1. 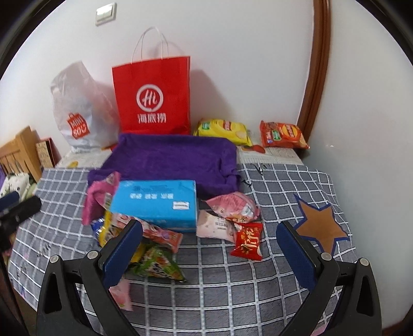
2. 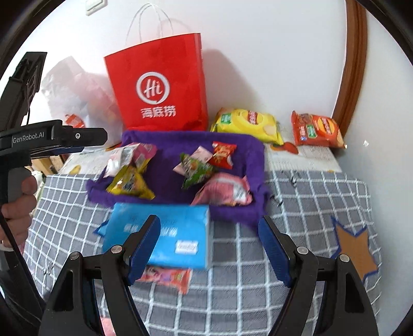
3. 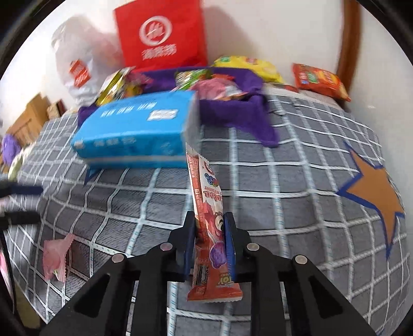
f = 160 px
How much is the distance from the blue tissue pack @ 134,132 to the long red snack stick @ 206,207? 93 mm
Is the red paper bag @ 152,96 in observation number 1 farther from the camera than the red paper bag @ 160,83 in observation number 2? Yes
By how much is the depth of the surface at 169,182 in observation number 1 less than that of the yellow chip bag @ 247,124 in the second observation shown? 101 mm
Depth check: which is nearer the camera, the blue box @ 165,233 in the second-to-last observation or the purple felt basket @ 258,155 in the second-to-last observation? The blue box
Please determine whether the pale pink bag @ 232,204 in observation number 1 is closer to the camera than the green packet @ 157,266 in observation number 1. No
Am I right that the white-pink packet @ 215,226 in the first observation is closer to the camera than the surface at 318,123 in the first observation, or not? Yes
